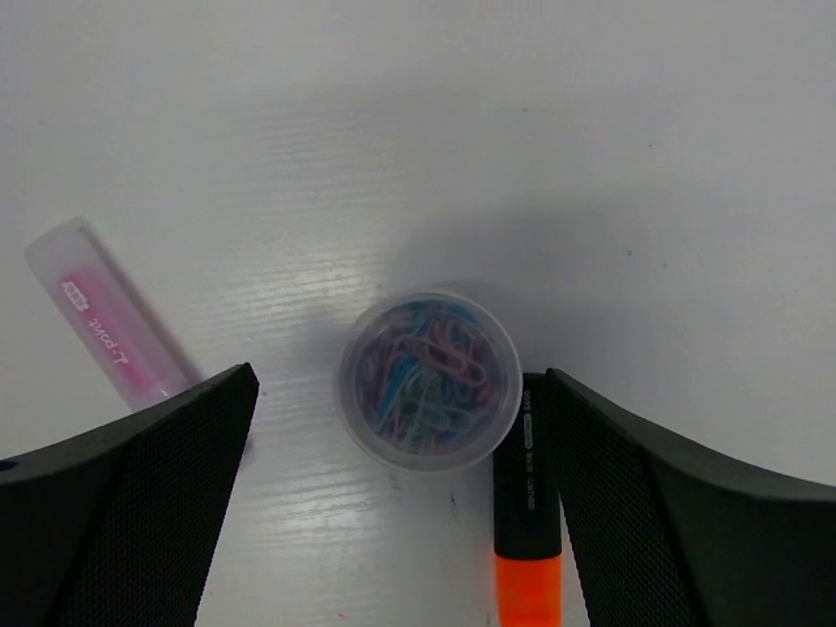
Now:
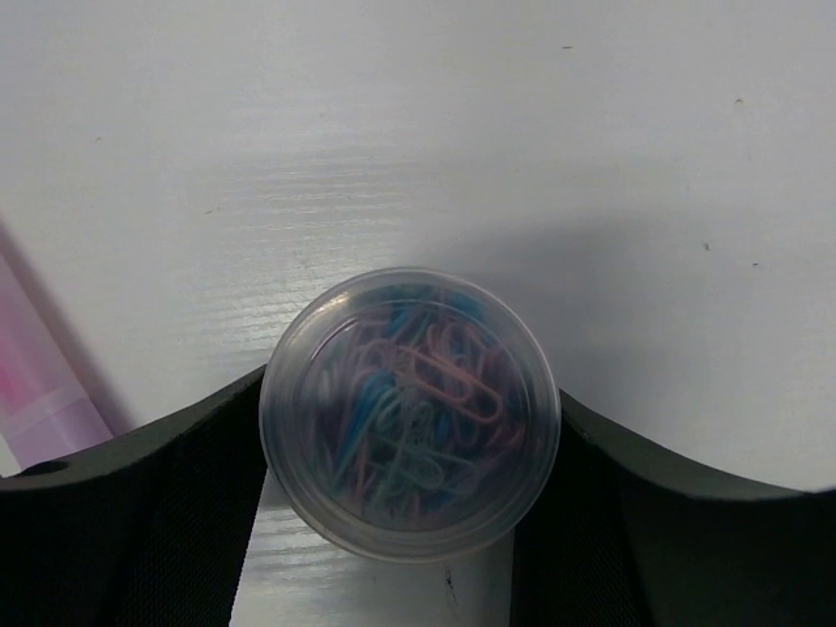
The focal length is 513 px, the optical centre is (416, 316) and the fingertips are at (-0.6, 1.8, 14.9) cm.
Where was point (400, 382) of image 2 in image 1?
[419, 362]
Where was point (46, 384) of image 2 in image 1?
[159, 374]
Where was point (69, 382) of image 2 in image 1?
[172, 369]
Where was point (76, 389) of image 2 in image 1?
[178, 376]
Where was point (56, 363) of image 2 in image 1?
[164, 358]
